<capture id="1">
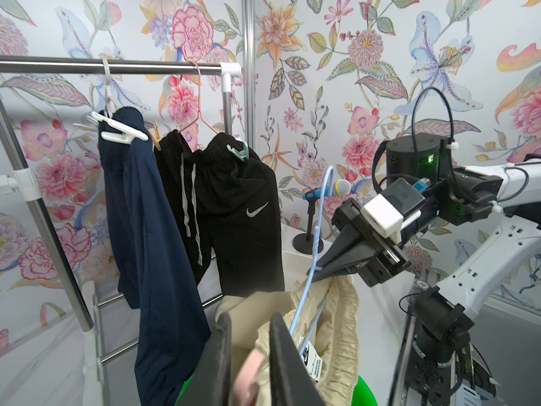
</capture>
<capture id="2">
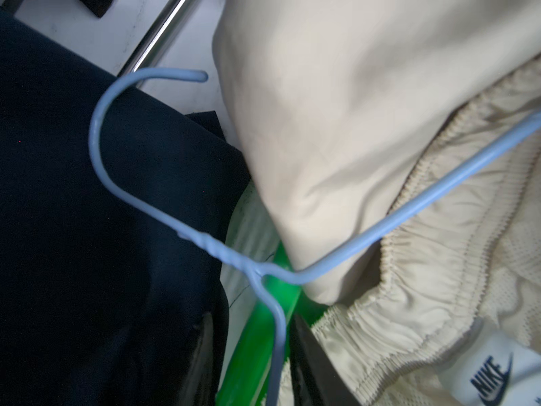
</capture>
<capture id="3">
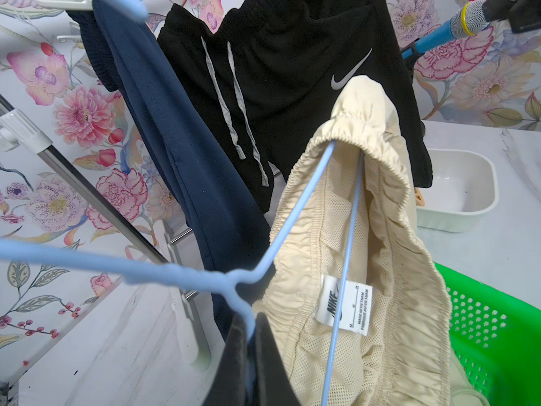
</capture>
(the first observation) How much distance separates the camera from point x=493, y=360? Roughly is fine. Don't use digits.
Twenty-two inches.
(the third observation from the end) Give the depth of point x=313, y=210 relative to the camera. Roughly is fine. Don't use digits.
Thirty-two inches.
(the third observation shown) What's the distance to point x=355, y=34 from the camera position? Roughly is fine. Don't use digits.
Eleven inches.
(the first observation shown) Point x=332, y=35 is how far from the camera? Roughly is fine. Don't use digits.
Twenty-nine inches.
